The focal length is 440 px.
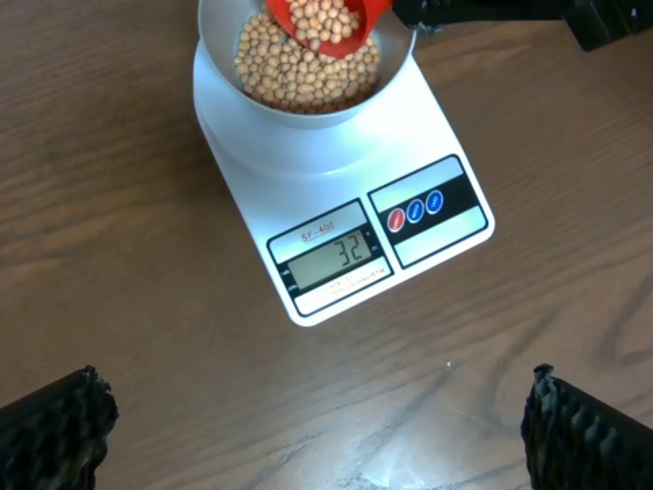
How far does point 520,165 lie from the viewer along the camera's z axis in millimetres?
324

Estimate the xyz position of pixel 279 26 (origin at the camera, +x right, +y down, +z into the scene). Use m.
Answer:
(-0.030, -0.137, 0.277)

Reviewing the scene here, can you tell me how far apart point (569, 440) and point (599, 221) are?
288 millimetres

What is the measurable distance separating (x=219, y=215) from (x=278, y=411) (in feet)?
0.451

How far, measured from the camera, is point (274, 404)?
11.42 inches

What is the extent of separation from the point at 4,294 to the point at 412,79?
1.019 ft

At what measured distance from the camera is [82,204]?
11.89 inches

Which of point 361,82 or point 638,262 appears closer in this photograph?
point 361,82

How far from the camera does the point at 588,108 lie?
1.096ft

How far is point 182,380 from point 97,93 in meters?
0.212

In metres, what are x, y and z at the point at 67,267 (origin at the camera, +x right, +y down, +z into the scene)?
(-0.176, 0.015, 0.295)

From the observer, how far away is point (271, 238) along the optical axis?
0.284 m

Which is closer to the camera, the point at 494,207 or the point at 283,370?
the point at 283,370

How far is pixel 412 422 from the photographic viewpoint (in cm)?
29.3

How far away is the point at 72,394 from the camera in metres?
0.085

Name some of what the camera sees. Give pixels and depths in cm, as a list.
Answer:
- scoop [321, 25]: 24.3 cm
- scale [278, 162]: 27.5 cm

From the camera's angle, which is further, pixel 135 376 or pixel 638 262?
pixel 638 262

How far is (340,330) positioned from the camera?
30.0 cm
